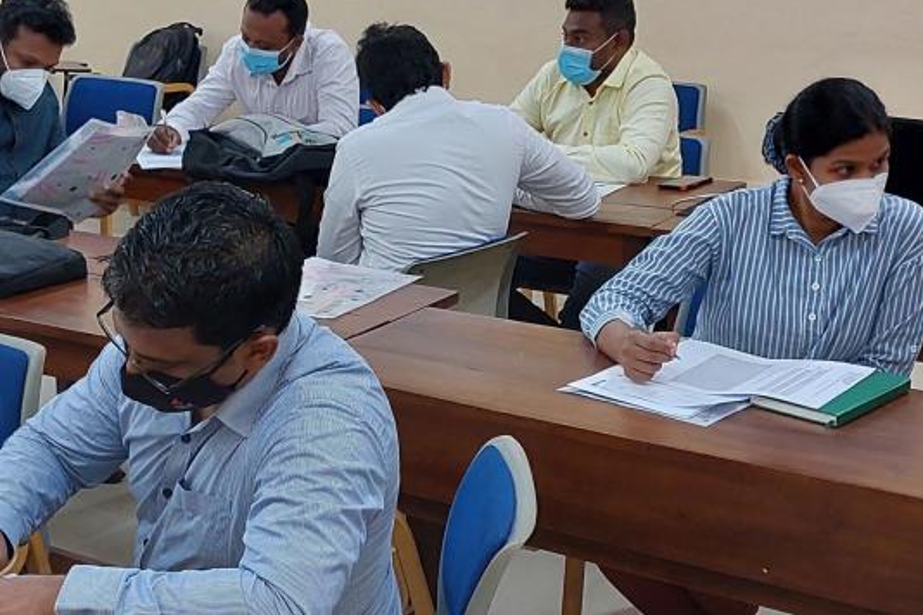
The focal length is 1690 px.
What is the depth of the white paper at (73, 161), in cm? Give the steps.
Edge pixels: (32, 209), (140, 116)
Actual size ≈ 31.7 cm
Apparent size = √((140 − 32)² + (209 − 116)²) = 143 px
Depth = focal length × actual size ÷ apparent size = 1690 × 31.7 ÷ 143 = 374.6 cm
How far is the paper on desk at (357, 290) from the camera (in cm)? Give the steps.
Edge pixels: (305, 259), (418, 279)
Actual size ≈ 20.8 cm
Apparent size = √((418 − 305)² + (279 − 259)²) = 115 px
Depth = focal length × actual size ÷ apparent size = 1690 × 20.8 ÷ 115 = 305.7 cm
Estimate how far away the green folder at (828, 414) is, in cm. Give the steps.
Edge pixels: (763, 410), (907, 376)
Actual size ≈ 20.3 cm
Apparent size = √((907 − 763)² + (410 − 376)²) = 148 px
Depth = focal length × actual size ÷ apparent size = 1690 × 20.3 ÷ 148 = 231.8 cm
